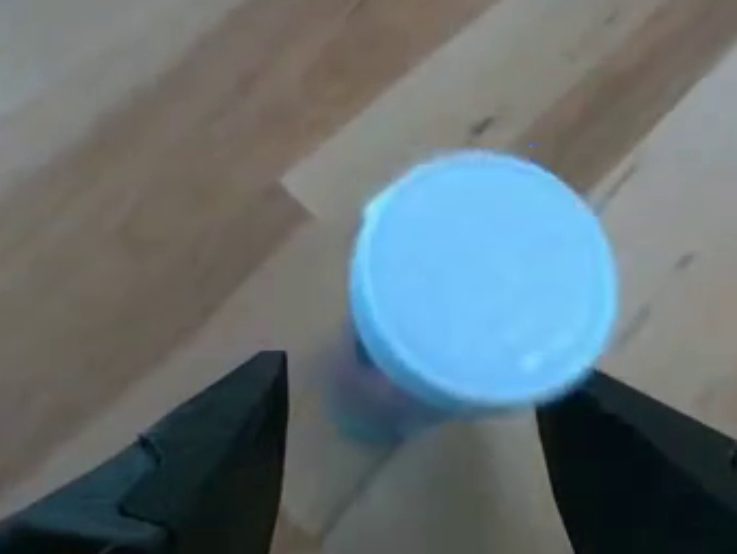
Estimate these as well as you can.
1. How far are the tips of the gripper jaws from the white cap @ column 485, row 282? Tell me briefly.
The distance from the fingertips to the white cap @ column 485, row 282 is 4.5 centimetres.
